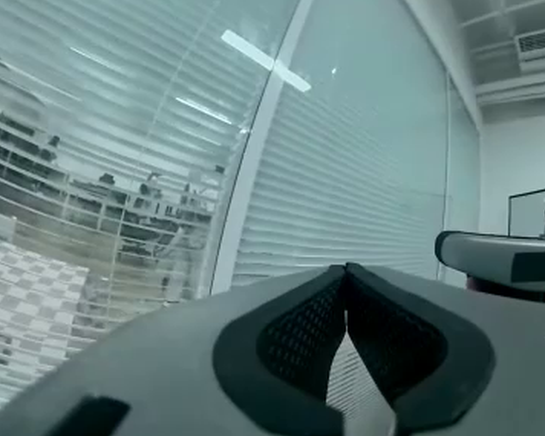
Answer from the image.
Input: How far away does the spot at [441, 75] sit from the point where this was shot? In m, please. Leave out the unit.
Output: 0.971
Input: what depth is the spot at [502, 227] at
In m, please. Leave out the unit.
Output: 1.566
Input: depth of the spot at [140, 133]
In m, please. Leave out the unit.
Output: 0.350
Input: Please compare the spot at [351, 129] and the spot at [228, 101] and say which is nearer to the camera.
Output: spot at [228, 101]
